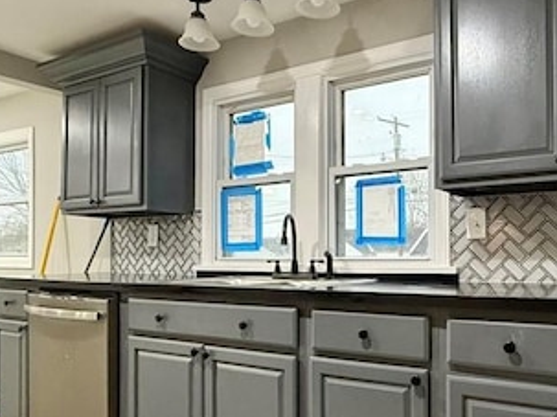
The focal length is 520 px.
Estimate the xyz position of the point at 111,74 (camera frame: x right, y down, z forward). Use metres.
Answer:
(-0.91, -0.75, 3.35)

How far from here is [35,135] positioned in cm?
455

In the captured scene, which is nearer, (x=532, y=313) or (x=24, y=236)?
(x=532, y=313)

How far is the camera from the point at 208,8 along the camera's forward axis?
9.43 feet

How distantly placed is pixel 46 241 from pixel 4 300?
3.72ft

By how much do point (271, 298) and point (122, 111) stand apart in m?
1.82

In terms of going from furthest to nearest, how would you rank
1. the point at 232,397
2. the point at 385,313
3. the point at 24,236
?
the point at 24,236 → the point at 232,397 → the point at 385,313

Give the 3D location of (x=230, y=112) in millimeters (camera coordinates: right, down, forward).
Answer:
(-241, -546, 3240)

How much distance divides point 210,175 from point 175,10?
870mm

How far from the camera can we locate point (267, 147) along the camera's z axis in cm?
302

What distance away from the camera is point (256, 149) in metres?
3.05

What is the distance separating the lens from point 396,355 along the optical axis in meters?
1.54

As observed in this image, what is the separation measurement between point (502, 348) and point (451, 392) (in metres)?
0.21

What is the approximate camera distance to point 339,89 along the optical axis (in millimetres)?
2705

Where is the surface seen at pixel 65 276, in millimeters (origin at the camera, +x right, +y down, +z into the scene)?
(-1340, 468, 3771)

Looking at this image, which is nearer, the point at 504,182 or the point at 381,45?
the point at 504,182

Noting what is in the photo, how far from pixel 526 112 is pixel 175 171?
6.88ft

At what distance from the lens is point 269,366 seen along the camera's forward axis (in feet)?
6.10

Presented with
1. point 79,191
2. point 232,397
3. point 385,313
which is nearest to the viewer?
point 385,313

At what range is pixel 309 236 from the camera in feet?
8.78

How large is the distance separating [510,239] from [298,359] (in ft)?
3.17

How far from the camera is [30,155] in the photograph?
4.56 meters

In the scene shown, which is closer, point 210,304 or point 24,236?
point 210,304
